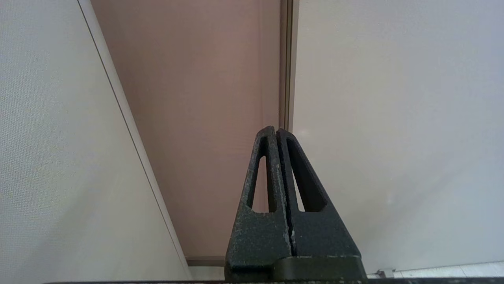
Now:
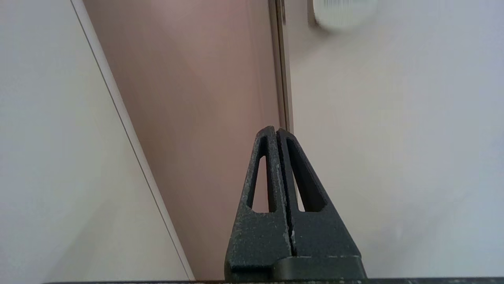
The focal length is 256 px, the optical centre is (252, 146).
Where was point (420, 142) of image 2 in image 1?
[430, 104]
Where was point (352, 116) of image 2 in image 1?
[363, 66]
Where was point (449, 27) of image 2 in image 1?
out of view
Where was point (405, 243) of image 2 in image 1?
[393, 211]
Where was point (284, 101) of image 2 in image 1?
[288, 41]
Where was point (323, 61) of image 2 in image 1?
out of view
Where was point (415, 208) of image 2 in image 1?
[410, 176]
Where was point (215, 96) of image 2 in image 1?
[209, 30]
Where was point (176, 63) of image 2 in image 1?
out of view
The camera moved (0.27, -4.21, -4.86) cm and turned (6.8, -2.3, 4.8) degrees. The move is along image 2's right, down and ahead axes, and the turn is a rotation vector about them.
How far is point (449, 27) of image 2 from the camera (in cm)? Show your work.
Same point in image 1: out of view, so can't triangulate
Estimated depth ≈ 40.4 cm
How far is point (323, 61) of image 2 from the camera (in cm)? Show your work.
Same point in image 1: out of view, so can't triangulate
Estimated depth ≈ 42.2 cm
